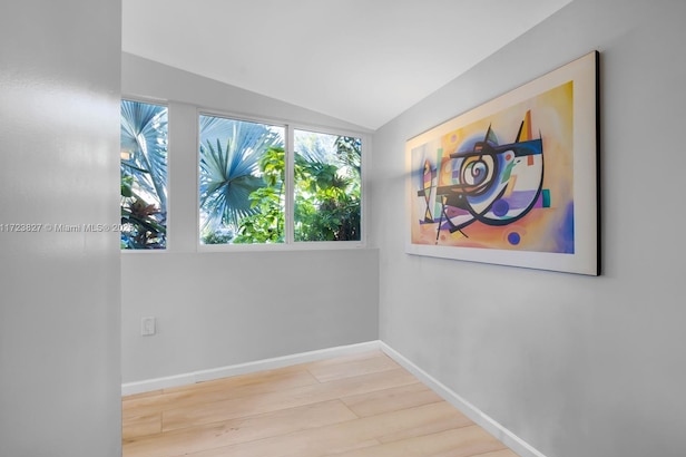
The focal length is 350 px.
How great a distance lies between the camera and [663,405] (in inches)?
46.0

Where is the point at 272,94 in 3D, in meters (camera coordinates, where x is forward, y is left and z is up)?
(2.87, 0.58, 1.10)

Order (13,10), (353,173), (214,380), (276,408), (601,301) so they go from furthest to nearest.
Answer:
1. (353,173)
2. (214,380)
3. (276,408)
4. (601,301)
5. (13,10)

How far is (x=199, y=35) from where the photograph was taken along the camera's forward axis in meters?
2.13

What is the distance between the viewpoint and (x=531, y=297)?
5.46ft

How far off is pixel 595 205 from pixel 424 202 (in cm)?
118

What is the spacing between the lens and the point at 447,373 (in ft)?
7.55

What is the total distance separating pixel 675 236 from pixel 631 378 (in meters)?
0.53

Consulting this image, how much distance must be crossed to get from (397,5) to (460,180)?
995 mm

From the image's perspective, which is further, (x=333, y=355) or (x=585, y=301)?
(x=333, y=355)

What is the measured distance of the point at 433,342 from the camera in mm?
2447

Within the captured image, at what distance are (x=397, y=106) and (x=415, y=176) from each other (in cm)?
62

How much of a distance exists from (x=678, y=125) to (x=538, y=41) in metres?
0.77

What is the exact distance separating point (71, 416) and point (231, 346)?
2.39 meters

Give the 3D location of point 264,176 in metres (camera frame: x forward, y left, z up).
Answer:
(2.93, 0.66, 0.43)

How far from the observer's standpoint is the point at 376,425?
2.00 m

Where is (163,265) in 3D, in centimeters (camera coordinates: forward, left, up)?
(249, 127, -27)

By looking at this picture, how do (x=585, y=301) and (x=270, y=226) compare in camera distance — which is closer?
(x=585, y=301)

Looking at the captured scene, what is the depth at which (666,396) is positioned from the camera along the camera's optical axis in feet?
3.80

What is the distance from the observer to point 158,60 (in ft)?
8.18

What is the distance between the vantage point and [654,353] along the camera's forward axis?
1.19 m

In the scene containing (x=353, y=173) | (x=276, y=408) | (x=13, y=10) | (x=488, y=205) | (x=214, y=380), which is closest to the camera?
(x=13, y=10)

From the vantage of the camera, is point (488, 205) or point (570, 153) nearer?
point (570, 153)
